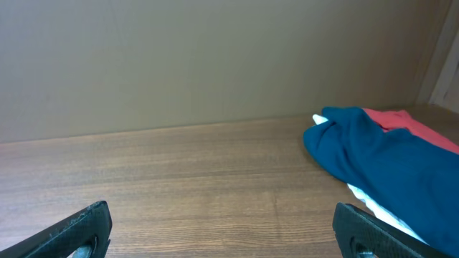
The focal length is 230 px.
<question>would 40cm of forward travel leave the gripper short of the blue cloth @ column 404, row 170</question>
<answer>nope</answer>
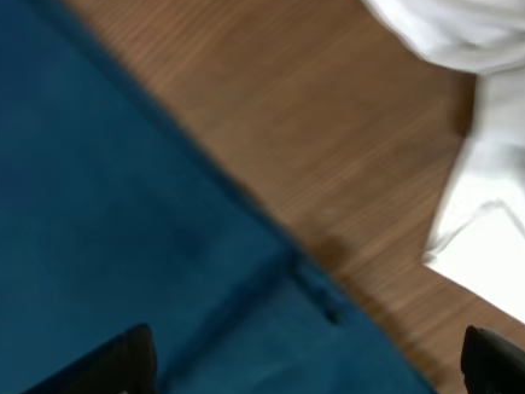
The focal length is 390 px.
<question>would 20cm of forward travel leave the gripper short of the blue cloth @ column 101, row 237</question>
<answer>nope</answer>
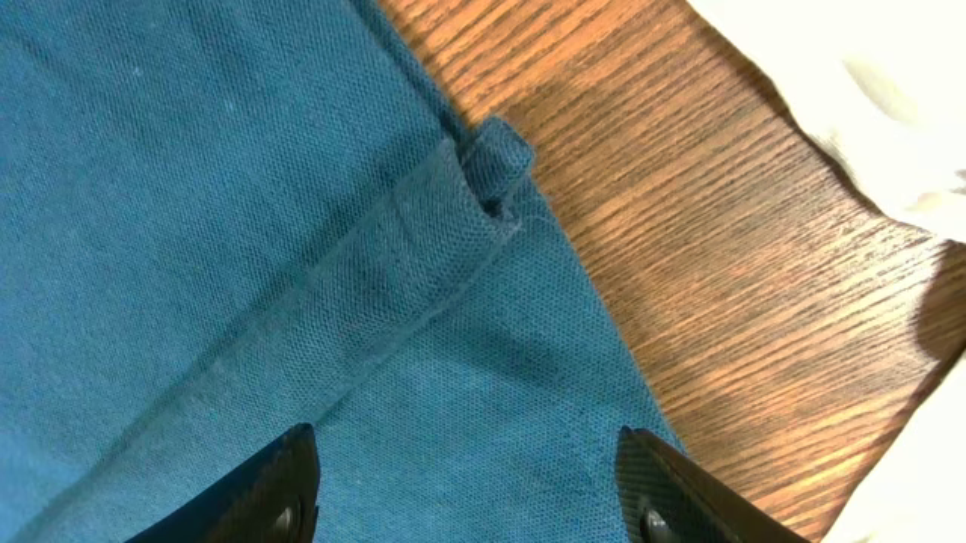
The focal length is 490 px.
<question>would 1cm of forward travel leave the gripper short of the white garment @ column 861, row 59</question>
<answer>yep</answer>
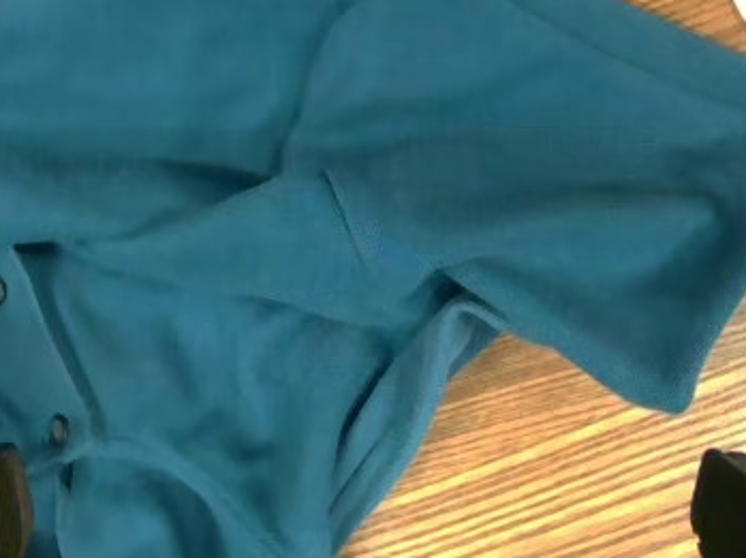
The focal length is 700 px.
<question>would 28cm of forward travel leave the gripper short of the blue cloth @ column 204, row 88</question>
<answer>nope</answer>
